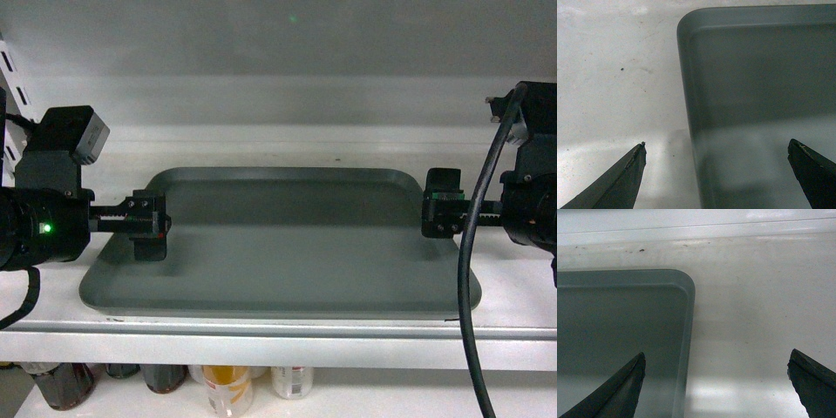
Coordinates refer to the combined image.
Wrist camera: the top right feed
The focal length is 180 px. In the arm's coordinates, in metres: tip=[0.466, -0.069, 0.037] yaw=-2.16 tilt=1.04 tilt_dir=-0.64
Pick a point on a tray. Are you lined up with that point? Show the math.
Tray: pixel (758, 79)
Going straight down, the gripper lands at: (711, 155)
Error right in the picture ≈ 0.046 m
Error up in the picture ≈ 0.067 m
Picture right, in the arm's axes = (cos(yaw), sin(yaw)) = (cos(-2.16), sin(-2.16)) = (-0.556, -0.831)
Picture up, in the arm's axes = (-sin(yaw), cos(yaw)) = (0.831, -0.556)
Move = error right × picture right + error up × picture up = 0.046 × (-0.556, -0.831) + 0.067 × (0.831, -0.556) = (0.030, -0.075) m
New position = tip + move = (0.466, -0.069) + (0.030, -0.075) = (0.496, -0.144) m
Length of the move = √(0.030² + (-0.075)²) = 0.081 m
Lined up (within 0.02 m)? 0.081 ≥ 0.02, so no
